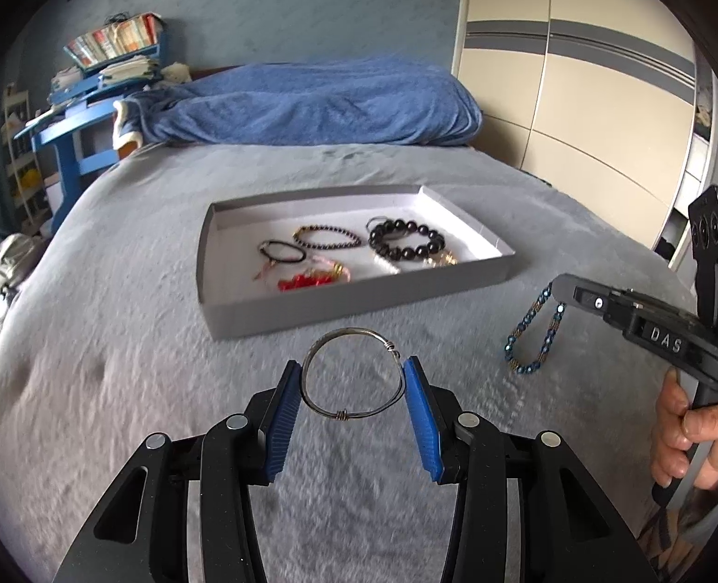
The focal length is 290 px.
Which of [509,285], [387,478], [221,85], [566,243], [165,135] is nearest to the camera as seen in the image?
[387,478]

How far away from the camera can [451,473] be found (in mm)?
63

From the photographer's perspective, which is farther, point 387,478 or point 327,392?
point 327,392

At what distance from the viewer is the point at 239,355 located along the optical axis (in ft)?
0.600

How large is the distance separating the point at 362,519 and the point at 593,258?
53.1 cm

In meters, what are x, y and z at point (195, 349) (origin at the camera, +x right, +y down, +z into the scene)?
(-0.119, 0.042, 0.180)

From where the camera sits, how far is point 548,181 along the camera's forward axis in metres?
1.212

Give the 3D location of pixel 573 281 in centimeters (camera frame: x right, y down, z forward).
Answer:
(14.6, -0.7, 15.4)

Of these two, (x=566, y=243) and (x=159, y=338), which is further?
(x=566, y=243)

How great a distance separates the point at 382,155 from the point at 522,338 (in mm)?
637

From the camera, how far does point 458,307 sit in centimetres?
24.4

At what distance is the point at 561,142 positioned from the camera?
104.3 cm

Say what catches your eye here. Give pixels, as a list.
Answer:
- silver wire bangle (353, 372)

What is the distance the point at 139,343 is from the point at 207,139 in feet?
2.816

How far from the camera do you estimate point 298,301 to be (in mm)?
191

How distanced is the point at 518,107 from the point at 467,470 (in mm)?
1850

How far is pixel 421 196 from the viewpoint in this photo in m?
0.396

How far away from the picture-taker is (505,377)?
186mm
